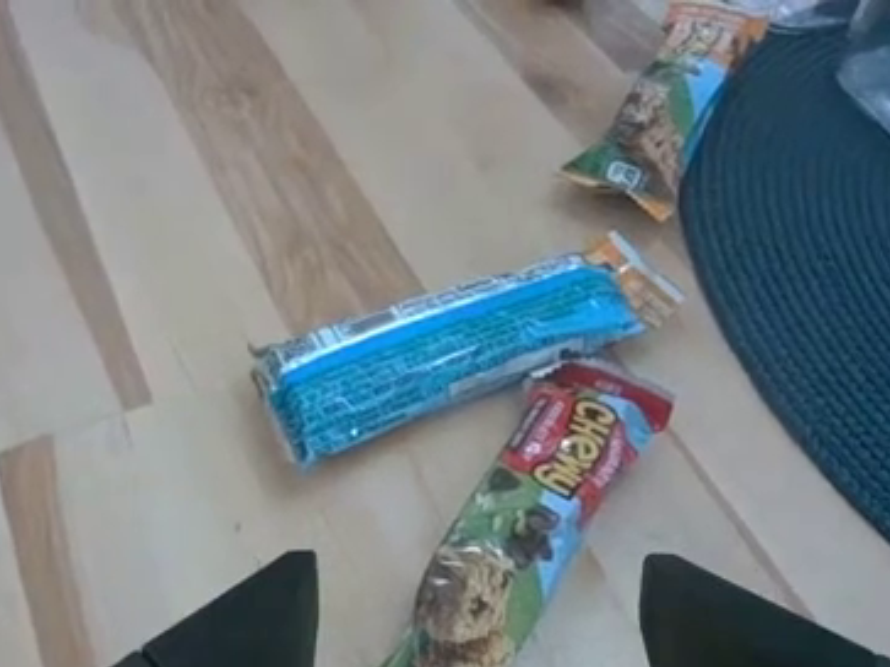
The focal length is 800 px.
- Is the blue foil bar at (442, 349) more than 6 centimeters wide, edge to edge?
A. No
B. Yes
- A
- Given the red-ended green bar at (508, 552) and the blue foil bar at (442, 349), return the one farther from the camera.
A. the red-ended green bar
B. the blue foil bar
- B
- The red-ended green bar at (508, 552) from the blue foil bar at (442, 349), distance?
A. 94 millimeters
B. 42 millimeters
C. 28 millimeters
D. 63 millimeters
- D
